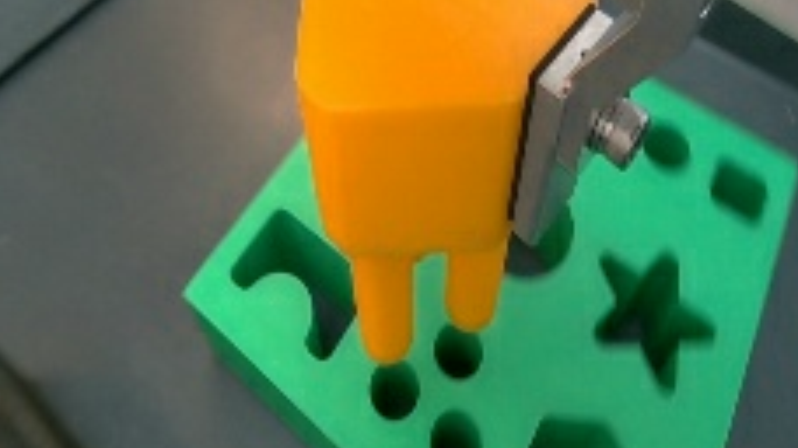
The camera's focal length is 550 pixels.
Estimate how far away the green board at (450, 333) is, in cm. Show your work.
True span ≈ 24.4 cm
Edges: (205, 266), (734, 412)
Span in the image = √((734 - 205)² + (412 - 266)²) = 549 px
Distance = focal length · true span / span in the image = 550 · 24.4 / 549 = 24.4 cm
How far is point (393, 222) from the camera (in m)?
0.127
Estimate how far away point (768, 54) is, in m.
0.379
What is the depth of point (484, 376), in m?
0.239
